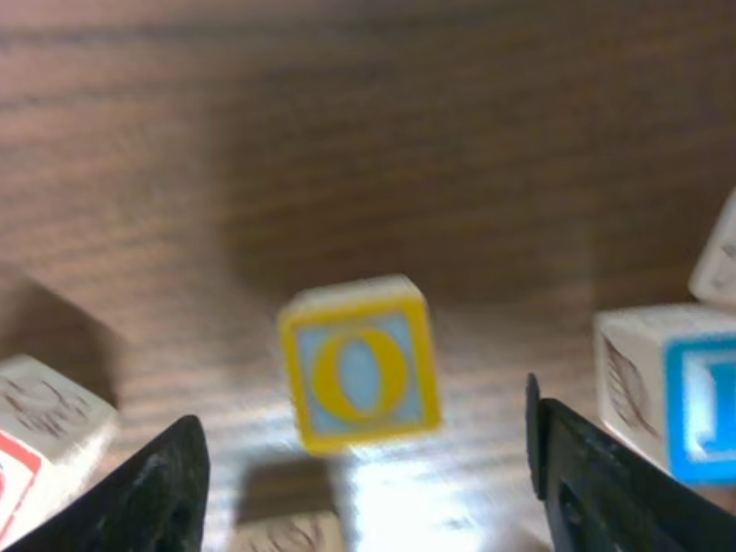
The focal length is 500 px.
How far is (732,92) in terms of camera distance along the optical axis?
0.127m

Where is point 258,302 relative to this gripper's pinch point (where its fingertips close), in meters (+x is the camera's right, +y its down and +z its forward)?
(-0.027, -0.027, 0.035)

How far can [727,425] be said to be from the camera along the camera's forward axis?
0.101 meters

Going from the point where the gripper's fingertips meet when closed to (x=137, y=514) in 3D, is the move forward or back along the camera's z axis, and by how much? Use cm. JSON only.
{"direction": "back", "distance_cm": 3.0}

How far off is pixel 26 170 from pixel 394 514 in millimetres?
133

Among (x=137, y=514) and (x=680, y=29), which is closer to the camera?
(x=137, y=514)

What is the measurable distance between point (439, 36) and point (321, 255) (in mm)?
63

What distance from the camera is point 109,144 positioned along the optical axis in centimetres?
12.7

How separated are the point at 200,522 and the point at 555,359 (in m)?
0.093

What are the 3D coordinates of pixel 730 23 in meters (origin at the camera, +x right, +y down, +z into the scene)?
(0.092, -0.064, 0.126)

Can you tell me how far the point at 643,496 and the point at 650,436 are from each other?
2.02 inches

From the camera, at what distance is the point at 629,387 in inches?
4.47

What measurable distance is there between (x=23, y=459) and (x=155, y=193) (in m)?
0.067

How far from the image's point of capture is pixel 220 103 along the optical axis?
126 mm

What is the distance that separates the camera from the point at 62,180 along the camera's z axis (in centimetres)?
12.7

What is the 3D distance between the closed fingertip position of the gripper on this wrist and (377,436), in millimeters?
8

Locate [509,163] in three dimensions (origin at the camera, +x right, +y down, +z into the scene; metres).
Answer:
(0.036, -0.029, 0.128)

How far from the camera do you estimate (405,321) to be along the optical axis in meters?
0.099

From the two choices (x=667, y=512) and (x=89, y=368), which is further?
(x=89, y=368)

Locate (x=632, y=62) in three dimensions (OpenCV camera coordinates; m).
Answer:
(0.067, -0.054, 0.127)

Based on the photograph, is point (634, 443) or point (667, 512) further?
point (634, 443)

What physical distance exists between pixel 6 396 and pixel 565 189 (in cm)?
14.3

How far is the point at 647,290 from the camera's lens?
0.429 ft

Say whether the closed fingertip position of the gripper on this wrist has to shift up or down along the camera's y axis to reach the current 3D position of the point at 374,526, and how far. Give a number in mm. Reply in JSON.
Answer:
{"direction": "down", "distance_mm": 34}

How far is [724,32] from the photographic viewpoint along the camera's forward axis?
126 millimetres
